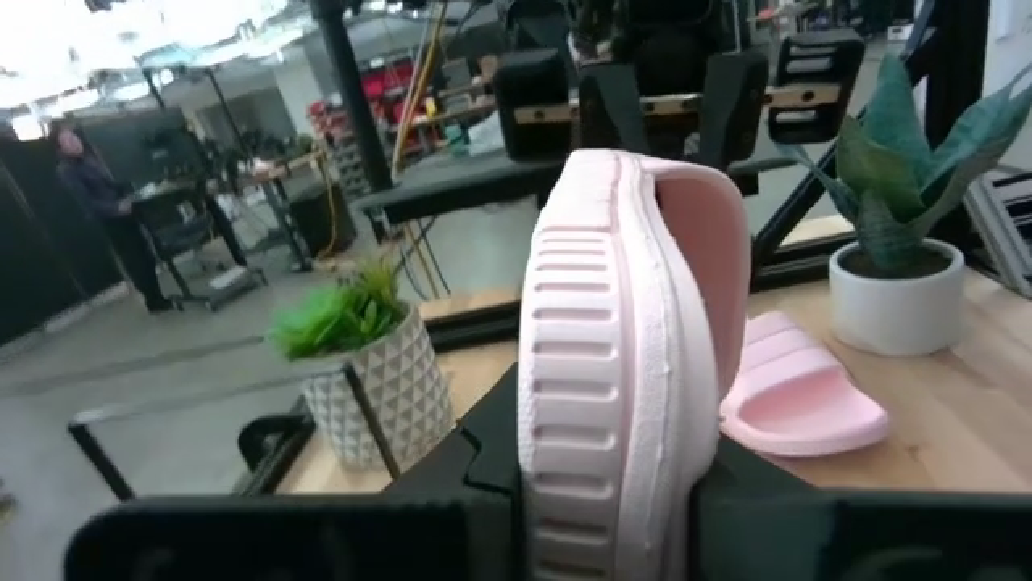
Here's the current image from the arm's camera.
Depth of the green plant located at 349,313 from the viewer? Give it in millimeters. 479 millimeters
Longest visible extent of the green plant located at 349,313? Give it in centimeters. 12.0 centimeters
